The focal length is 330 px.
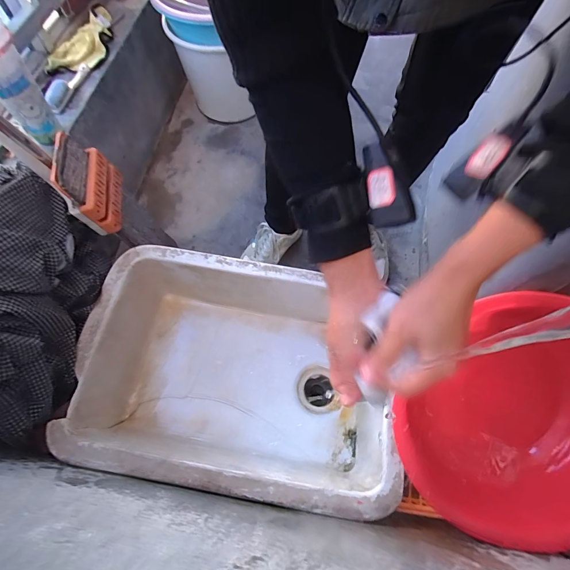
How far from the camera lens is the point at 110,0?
88.3 centimetres

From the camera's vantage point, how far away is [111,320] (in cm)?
62.0

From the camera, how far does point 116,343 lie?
0.639 meters

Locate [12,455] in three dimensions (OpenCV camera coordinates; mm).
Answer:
(-419, 262, 502)

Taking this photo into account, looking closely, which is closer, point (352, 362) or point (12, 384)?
point (352, 362)

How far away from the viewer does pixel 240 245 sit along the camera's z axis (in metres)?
0.931

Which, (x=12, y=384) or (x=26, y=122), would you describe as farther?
(x=26, y=122)

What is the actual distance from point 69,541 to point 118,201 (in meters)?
0.552

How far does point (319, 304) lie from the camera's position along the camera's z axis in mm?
693

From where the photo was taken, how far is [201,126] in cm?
110.1

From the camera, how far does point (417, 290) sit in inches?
10.75

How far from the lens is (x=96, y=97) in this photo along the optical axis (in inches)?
30.13

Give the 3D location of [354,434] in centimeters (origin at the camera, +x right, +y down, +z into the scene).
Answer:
(14.6, 31.2, 68.3)

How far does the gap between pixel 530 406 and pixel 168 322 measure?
2.456 ft

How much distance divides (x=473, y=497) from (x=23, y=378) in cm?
73.5

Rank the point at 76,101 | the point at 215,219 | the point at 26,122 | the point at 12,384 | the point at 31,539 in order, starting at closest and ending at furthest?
the point at 31,539 < the point at 12,384 < the point at 26,122 < the point at 76,101 < the point at 215,219

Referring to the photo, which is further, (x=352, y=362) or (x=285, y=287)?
(x=285, y=287)

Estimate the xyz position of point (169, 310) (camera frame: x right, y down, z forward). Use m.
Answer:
(-0.270, 0.060, 0.765)

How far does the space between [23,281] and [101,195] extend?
0.654 feet

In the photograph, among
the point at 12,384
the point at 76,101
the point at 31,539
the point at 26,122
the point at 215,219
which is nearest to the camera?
the point at 31,539

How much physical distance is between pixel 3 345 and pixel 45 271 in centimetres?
11.7

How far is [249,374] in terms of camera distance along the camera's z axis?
2.427 feet

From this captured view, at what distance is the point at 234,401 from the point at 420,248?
23.46 inches
